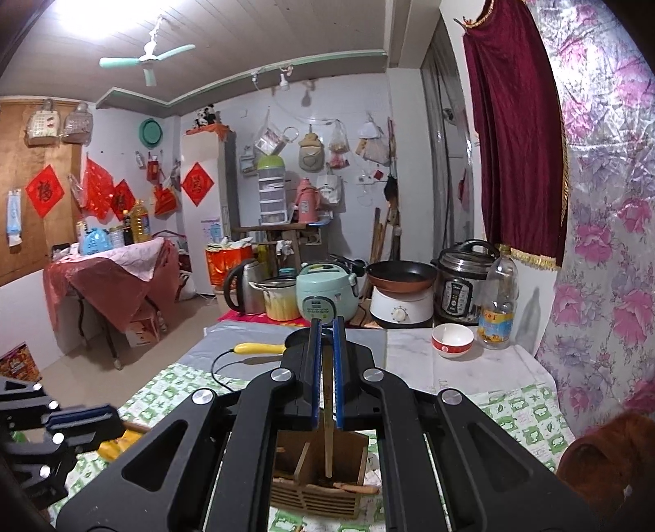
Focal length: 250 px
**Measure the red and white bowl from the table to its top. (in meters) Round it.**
0.05 meters

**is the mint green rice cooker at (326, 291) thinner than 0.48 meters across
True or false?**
true

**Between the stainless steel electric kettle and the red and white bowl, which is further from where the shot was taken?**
the stainless steel electric kettle

